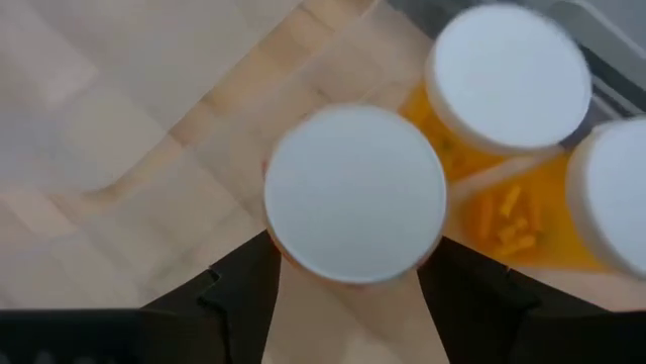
**Question:** Say the depth of the spot at pixel (21, 239). [millimetres] Digits only.
**Answer:** 140

**Question:** Find the depth of the spot at pixel (46, 181). [millimetres] Digits only.
**Answer:** 145

**Question:** If I'm looking through this camera, how far away is the spot at pixel (88, 217)? [millimetres] Digits only.
**Answer:** 143

**Question:** How much further from the camera does the spot at pixel (147, 166) appear to be than the white-capped bottle located at (355, 192)? [millimetres] Digits only.
**Answer:** 80

**Question:** Guess how far the spot at pixel (293, 209) is from the lens. [millimetres] Digits only.
**Answer:** 69

**Question:** How far into the scene is the spot at pixel (480, 263), counting from the camera? [millimetres] Digits only.
**Answer:** 77

**Question:** how far the white-capped bottle located at (355, 192) from the spot at pixel (270, 220)
[millimetres] Digits only.
**Answer:** 19

